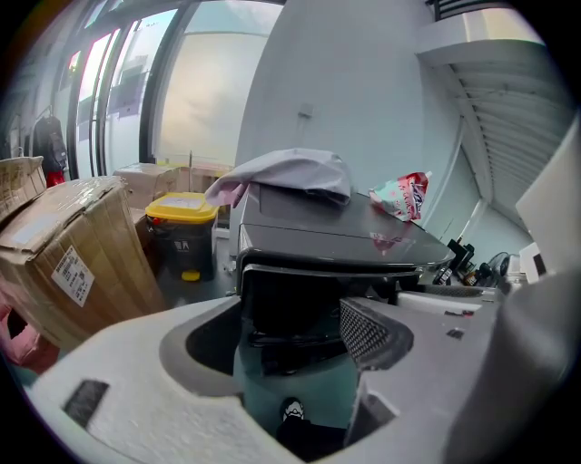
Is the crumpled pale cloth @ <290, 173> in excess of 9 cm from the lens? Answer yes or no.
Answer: yes
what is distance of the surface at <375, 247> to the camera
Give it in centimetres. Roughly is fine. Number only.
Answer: 14
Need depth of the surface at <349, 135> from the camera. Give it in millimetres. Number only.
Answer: 819
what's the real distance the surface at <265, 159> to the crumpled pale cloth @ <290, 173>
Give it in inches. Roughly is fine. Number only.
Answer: 2
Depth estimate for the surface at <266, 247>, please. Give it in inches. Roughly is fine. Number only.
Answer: 4
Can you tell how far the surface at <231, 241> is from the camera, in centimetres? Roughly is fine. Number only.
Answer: 112
